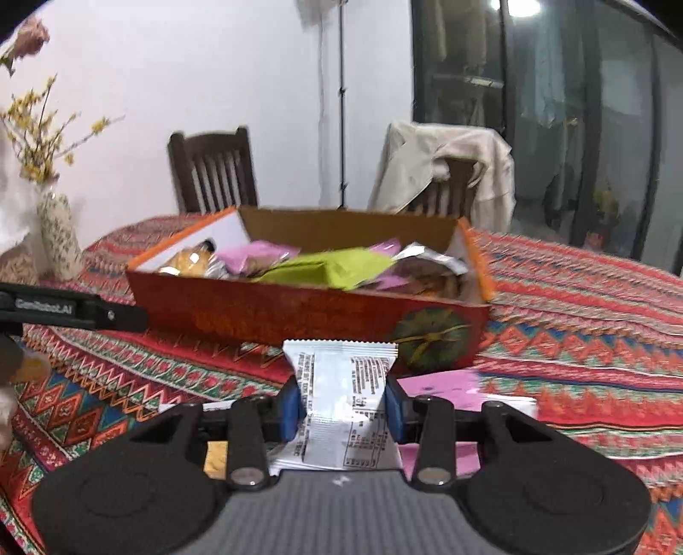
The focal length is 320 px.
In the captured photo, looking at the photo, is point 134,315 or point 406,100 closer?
point 134,315

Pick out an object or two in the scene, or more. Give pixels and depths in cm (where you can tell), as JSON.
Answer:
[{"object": "long green packet", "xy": [337, 267], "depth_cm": 22.2}, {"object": "flowered vase", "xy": [60, 239]}, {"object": "pink packet", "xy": [444, 387], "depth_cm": 18.9}, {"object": "white snack packet", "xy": [342, 372], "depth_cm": 13.0}, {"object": "red cardboard box", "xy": [278, 316], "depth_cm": 23.6}]

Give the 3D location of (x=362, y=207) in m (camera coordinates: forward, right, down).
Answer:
(1.789, 0.104, -0.587)

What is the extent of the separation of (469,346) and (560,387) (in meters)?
0.10

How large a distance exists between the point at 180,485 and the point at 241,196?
1.19 metres

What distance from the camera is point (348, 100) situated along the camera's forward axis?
147.6cm

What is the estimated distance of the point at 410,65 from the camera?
1388mm

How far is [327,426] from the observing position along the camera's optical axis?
111mm

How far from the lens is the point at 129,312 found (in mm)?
167

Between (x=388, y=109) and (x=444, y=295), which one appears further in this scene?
(x=388, y=109)

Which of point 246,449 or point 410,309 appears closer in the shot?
point 246,449

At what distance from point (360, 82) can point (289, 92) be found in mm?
449

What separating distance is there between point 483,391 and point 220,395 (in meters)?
0.20

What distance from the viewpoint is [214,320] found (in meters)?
0.26

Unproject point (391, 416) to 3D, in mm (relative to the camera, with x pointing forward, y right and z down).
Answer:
(107, 17, 38)

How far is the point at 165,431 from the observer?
7.4cm

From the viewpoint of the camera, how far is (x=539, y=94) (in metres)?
1.56

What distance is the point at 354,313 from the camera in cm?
21.7
